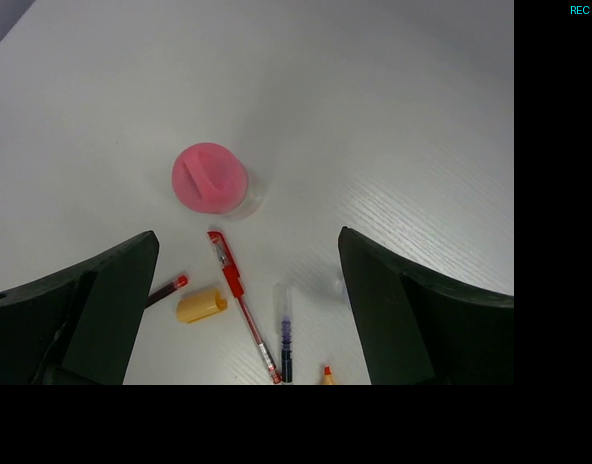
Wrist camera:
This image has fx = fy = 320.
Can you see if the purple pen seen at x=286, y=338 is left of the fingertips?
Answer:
no
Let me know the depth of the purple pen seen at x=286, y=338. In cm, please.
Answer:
approx. 28.3 cm
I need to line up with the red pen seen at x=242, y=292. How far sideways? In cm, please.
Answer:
left by 1.0 cm
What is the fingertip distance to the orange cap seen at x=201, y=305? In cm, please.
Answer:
approx. 16.1 cm
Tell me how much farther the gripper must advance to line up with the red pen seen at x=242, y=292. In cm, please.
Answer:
approx. 3.6 cm
